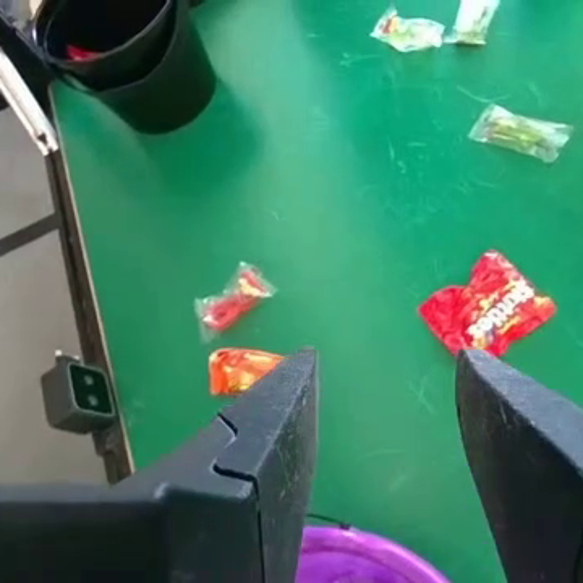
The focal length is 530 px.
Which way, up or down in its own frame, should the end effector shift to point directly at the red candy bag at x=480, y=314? down
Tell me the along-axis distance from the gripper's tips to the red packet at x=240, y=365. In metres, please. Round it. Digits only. 0.27
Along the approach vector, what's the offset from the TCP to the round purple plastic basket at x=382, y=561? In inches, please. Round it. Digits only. 3
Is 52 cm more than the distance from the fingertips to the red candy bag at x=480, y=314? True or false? true
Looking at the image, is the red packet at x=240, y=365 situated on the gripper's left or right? left
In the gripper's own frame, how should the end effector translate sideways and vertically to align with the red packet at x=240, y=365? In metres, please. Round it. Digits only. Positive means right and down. [-0.10, 0.15]
